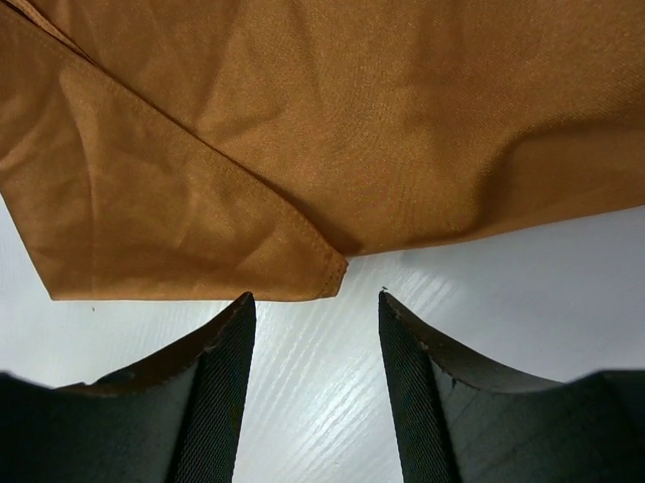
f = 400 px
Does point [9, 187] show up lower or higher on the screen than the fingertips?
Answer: Higher.
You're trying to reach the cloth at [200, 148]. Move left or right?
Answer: left
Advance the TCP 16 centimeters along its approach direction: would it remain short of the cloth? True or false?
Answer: False.
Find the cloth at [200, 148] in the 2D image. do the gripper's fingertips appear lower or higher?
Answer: Lower.
